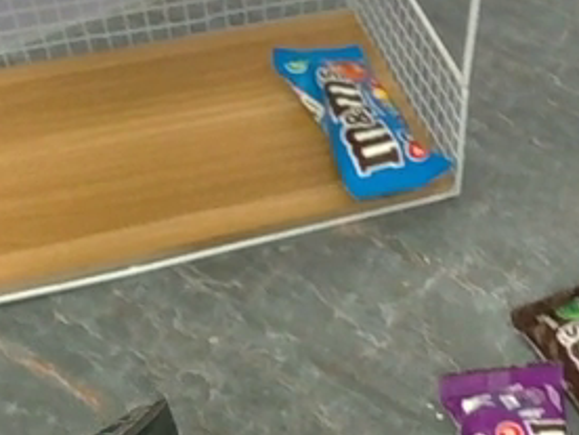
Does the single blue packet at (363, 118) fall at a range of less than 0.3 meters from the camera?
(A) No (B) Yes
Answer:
(A)
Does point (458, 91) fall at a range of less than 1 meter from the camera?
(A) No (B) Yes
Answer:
(B)
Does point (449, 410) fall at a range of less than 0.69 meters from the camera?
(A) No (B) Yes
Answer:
(B)
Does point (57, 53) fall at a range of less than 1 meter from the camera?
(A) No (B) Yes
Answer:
(B)
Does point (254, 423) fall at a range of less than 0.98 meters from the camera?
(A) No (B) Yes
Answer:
(B)
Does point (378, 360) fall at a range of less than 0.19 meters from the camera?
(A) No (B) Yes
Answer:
(A)
